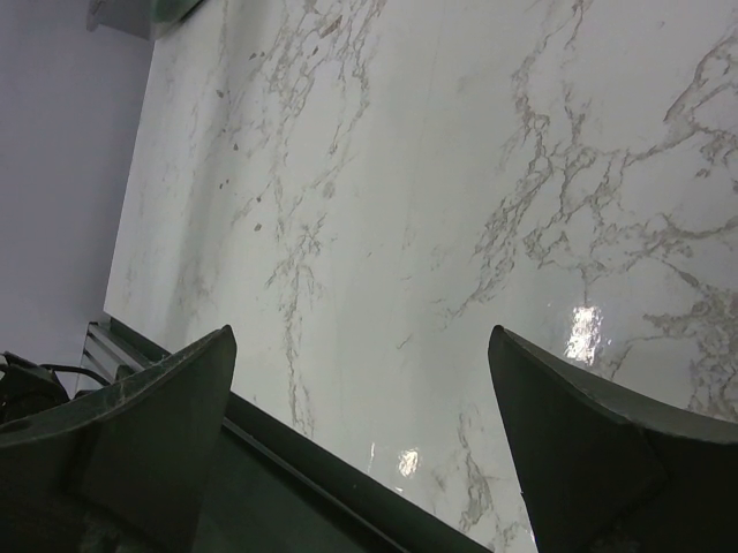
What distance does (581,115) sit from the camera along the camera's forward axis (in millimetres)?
196

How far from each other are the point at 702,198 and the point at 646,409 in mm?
117

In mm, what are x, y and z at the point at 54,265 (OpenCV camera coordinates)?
(-478, -18, 683)

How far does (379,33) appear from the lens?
30.3cm

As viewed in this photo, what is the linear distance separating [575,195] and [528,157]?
0.103 ft

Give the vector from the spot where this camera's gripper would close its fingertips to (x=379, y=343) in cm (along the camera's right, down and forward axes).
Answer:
(0.9, 1.8, 11.4)

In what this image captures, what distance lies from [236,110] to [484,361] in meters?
0.361

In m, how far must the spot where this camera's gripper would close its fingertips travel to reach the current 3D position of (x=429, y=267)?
0.105

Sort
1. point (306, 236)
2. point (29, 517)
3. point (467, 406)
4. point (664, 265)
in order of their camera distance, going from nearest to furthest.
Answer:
point (29, 517), point (664, 265), point (467, 406), point (306, 236)

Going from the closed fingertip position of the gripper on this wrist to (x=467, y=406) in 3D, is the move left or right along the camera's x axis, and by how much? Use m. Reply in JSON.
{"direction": "right", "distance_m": 0.050}

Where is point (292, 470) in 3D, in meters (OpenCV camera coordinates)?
(-0.051, 0.133, 0.309)

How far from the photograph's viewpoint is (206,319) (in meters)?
0.426

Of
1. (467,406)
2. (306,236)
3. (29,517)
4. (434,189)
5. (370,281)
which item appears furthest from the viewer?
(306,236)

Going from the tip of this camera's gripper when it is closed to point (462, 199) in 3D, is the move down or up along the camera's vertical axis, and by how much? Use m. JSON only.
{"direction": "up", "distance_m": 0.061}

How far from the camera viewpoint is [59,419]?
78 millimetres

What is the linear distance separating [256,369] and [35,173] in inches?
21.56

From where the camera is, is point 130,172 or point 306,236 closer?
point 306,236

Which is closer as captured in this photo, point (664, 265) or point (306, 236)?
point (664, 265)

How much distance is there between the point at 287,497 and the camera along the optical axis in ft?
0.984

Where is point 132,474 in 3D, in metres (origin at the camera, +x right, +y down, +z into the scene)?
(-0.044, 0.037, 0.084)

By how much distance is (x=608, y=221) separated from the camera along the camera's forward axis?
7.16 inches

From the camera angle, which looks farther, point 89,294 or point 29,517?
point 89,294

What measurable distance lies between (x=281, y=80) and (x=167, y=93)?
1.010ft

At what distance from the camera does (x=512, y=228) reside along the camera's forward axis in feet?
0.697

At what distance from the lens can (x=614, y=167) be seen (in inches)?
7.20

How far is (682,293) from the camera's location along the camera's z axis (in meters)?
0.161

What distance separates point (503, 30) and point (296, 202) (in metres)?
0.183
